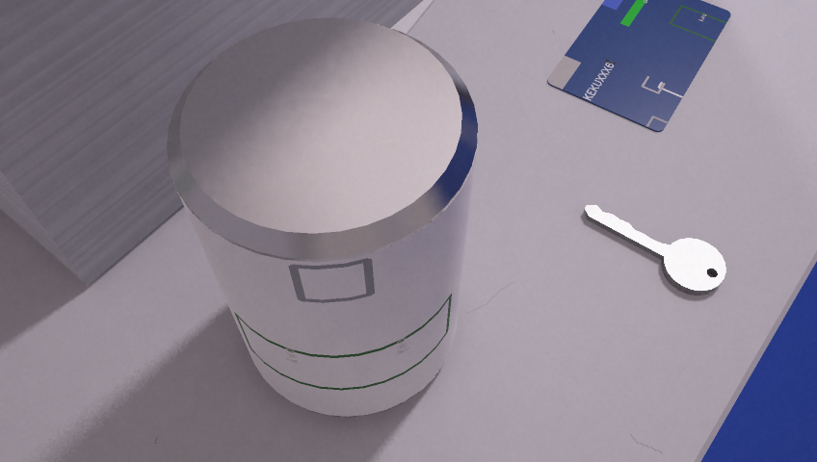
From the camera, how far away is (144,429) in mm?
251

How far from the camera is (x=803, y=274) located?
0.282 metres

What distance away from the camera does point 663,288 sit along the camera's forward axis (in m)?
0.278

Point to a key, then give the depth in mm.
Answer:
(675, 257), 281 mm

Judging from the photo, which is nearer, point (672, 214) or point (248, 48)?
point (248, 48)

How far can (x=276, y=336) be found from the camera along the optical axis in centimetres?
20.3

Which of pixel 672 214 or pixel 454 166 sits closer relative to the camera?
pixel 454 166

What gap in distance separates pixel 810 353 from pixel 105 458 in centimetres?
111.8

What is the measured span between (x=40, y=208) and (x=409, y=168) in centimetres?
13.4

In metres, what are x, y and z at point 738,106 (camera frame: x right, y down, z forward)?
(0.141, -0.053, 0.325)

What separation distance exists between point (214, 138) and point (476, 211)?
0.141 m

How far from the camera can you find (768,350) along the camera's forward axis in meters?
1.123

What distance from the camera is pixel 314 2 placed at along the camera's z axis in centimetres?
29.3

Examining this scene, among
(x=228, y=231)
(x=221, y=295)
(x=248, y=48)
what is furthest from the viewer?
(x=221, y=295)

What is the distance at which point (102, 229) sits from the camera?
267 mm

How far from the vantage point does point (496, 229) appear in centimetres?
29.2

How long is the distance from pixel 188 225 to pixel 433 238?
149 millimetres

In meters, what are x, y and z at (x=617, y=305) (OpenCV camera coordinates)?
(0.075, 0.027, 0.275)
